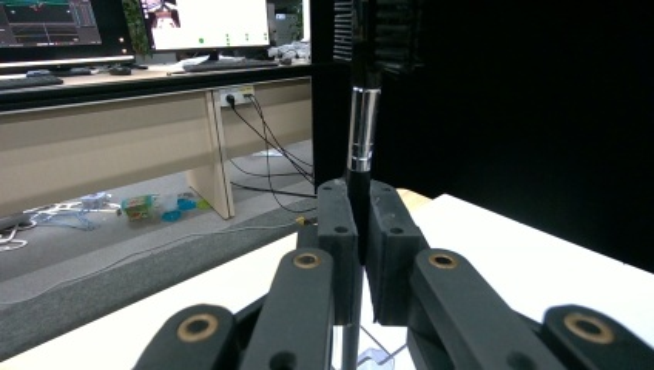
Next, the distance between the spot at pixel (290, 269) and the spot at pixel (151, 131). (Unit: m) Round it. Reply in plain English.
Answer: About 1.4 meters apart.
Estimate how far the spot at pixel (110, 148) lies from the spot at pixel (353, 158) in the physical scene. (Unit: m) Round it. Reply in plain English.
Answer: That's roughly 1.4 meters.
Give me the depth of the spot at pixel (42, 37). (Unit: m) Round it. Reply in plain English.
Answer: About 1.3 meters from the camera.
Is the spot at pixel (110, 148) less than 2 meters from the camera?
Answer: Yes.
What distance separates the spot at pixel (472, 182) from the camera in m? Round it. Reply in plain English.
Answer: Around 1.0 meters.
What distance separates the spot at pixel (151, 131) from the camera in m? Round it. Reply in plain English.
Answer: 1.3 meters.
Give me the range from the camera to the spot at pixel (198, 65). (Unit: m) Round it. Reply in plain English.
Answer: 1.4 meters or so.
